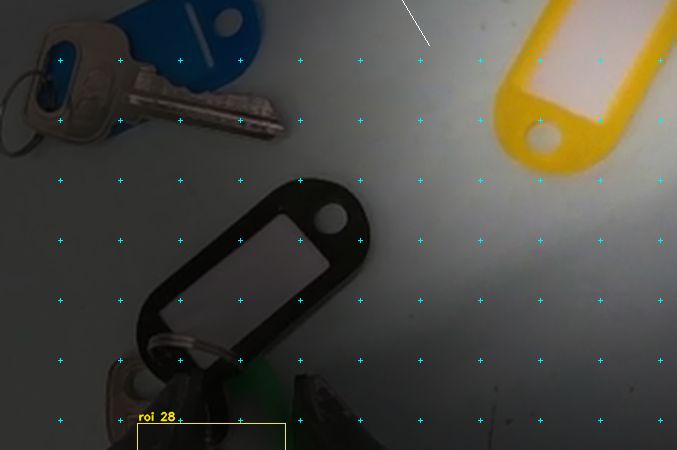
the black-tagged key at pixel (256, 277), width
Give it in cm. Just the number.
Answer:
2.2
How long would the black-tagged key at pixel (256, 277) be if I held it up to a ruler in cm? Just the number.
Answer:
4.9
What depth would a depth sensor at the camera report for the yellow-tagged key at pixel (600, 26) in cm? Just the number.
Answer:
14.7
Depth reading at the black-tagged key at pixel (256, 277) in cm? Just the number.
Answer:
15.5
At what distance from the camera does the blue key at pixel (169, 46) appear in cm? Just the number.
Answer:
16.4
